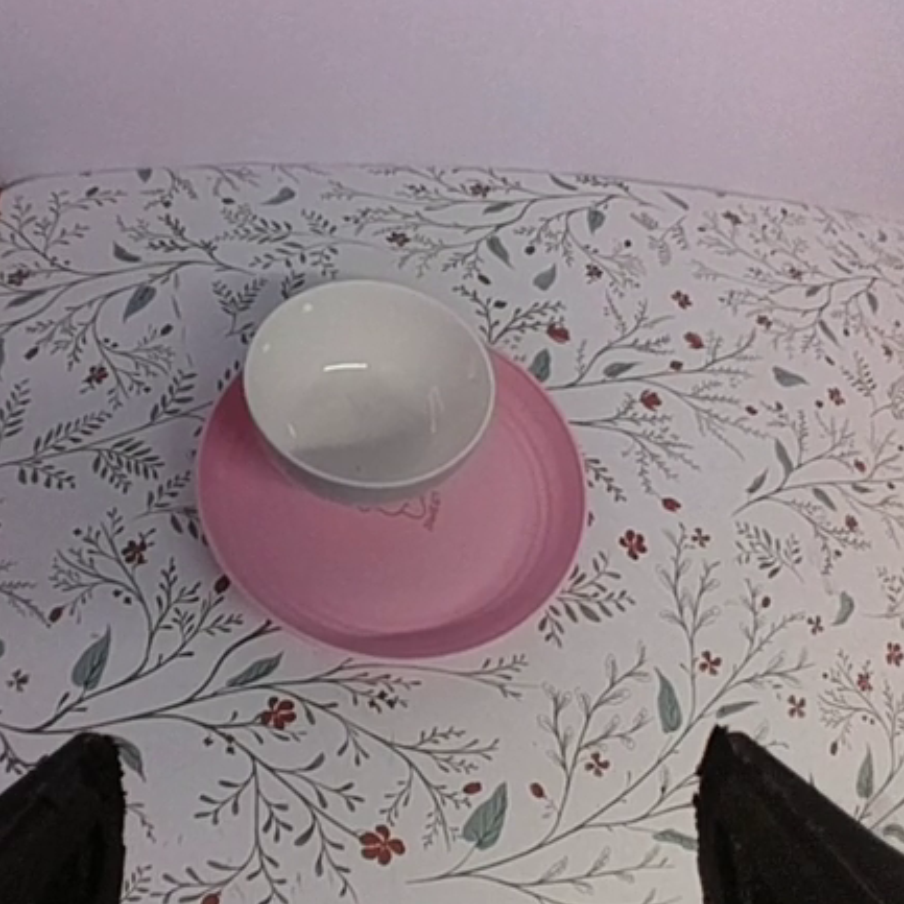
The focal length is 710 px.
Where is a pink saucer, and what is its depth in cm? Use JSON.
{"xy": [431, 575], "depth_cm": 34.6}
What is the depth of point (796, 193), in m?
0.603
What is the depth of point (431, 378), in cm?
36.3
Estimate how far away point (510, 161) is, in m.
0.543
